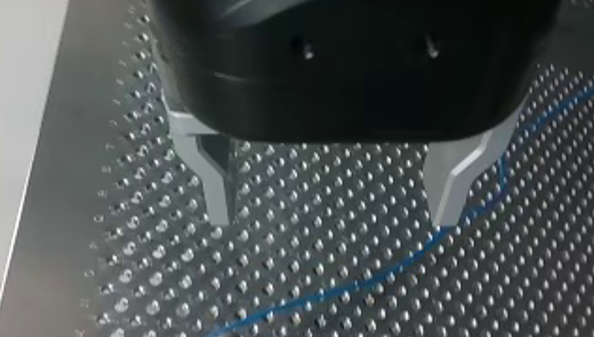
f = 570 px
The surface at column 91, row 40: less than 27 in from camera? Return a boolean.
True
Which is at a greater distance from the camera, the surface at column 405, row 264 or the surface at column 136, row 336?
The surface at column 405, row 264.
Range to the surface at column 380, row 221? Round it.
19 in.
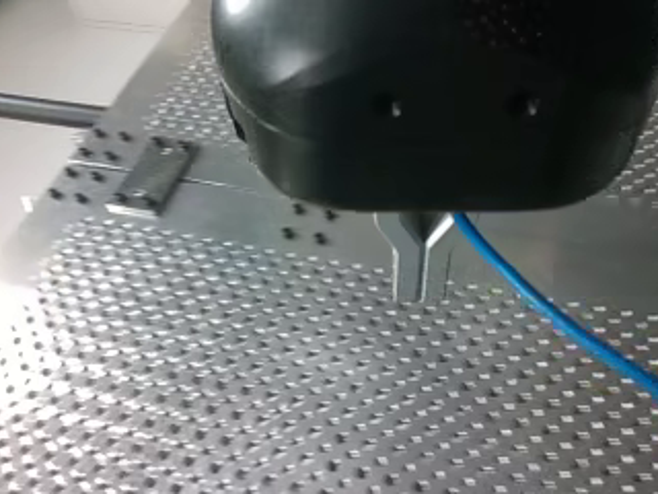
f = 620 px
The surface at column 502, row 387: less than 8 in from camera? Return a boolean.
False
Which is at a greater distance from the camera, the surface at column 105, row 295 or the surface at column 149, row 97?
The surface at column 149, row 97.
Range to the surface at column 221, row 353? Round it.
20 in.
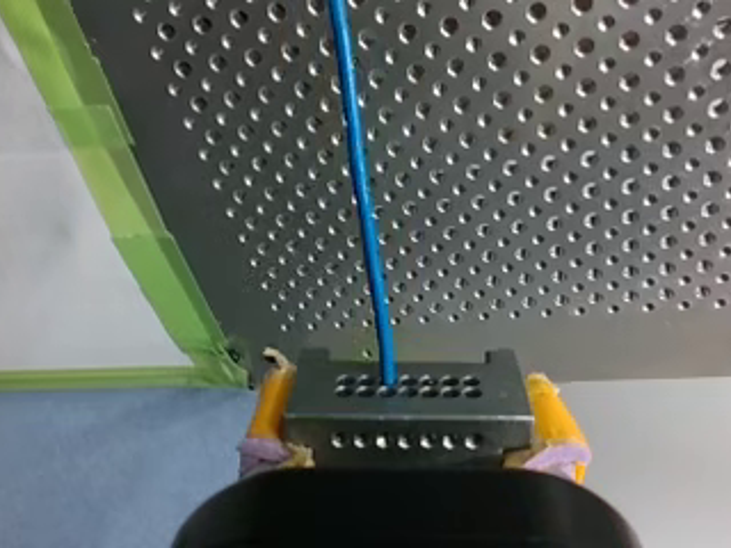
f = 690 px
The surface at column 631, row 466: less than 51 in from camera? Return a boolean.
True
Which is at a greater distance from the camera, the surface at column 551, row 26 or the surface at column 373, row 124?
The surface at column 373, row 124.
Range to the surface at column 179, row 482? Round it.
26 in.
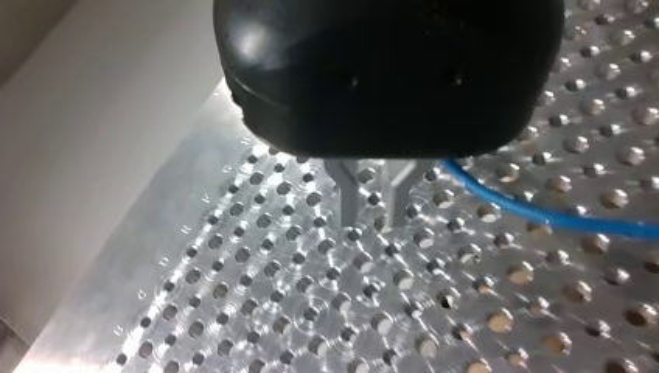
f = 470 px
The surface at column 297, row 218: less than 7 in from camera? Return a boolean.
False
Which is at a greater distance from the camera, the surface at column 69, row 70 or the surface at column 134, row 122?
The surface at column 69, row 70.
Range to the surface at column 117, row 274? Round it.
10 in.
